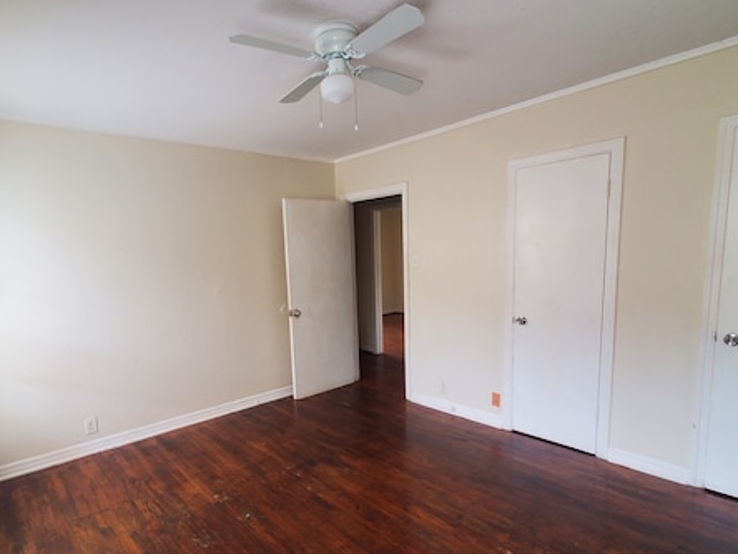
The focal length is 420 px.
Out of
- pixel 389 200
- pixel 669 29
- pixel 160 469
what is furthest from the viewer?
pixel 389 200

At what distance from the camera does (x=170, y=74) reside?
7.43 feet

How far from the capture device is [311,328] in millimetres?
4235

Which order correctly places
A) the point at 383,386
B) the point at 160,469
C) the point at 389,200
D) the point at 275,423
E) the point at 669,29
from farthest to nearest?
the point at 389,200 > the point at 383,386 > the point at 275,423 > the point at 160,469 > the point at 669,29

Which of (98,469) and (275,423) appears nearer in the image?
(98,469)

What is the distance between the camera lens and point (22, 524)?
2.08 meters

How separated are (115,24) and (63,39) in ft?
0.99

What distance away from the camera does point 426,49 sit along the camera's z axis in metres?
2.25

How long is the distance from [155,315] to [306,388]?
1.64 metres

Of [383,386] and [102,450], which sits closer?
[102,450]

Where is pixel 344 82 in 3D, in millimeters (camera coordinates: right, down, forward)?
(-127, -859, 1994)

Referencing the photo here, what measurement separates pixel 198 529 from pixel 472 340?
8.04 feet

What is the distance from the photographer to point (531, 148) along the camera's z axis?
3199 mm

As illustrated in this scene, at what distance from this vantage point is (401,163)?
13.3 feet

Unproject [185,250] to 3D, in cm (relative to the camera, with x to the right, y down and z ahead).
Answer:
(-158, -21, 348)

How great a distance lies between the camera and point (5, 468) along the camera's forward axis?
2522 millimetres

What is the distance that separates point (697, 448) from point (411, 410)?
1.97 metres

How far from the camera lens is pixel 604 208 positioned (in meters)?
2.89

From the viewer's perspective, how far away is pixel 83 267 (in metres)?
2.91

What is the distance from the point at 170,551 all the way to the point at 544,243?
2975 mm

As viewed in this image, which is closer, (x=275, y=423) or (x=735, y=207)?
(x=735, y=207)

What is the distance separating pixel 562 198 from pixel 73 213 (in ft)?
11.1

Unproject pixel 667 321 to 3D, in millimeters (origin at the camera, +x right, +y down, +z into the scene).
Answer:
(1726, 285, 2684)
